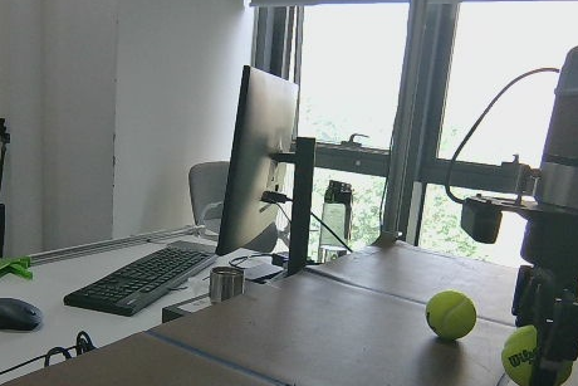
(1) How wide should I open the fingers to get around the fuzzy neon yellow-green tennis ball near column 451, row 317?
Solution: 6 centimeters.
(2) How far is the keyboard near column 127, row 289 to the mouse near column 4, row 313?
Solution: 24 centimeters.
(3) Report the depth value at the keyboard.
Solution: 114 centimeters.
